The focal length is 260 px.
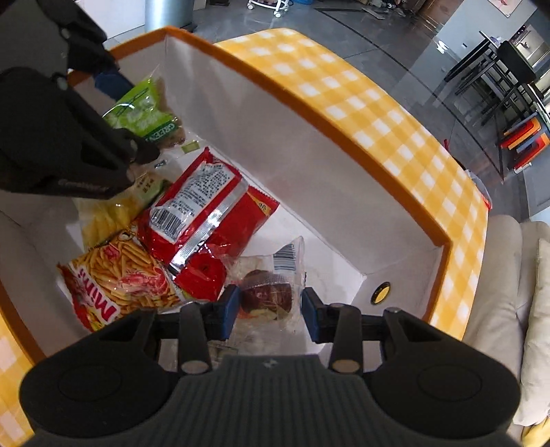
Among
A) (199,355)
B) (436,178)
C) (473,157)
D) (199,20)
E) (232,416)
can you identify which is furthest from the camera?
(473,157)

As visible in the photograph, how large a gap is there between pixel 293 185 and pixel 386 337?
0.155 m

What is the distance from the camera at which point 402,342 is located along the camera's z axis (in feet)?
0.210

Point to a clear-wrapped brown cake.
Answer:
(266,292)

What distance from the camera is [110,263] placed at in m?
0.155

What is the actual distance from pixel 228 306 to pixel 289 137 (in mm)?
125

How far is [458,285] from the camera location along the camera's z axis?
11.19 inches

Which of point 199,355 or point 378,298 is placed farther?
point 378,298

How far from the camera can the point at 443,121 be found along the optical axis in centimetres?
132.6

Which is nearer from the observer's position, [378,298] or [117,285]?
[117,285]

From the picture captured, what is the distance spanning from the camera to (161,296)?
0.168m

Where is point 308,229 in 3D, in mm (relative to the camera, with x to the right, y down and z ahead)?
(34, -2, 239)

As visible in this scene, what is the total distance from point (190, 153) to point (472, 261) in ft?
1.363

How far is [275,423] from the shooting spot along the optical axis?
3.8cm

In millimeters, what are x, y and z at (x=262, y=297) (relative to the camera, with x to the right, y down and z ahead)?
(-5, 34, 134)

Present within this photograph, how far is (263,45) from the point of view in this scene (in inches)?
13.90

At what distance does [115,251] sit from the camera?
162mm

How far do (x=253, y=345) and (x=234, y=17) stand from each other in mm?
1608
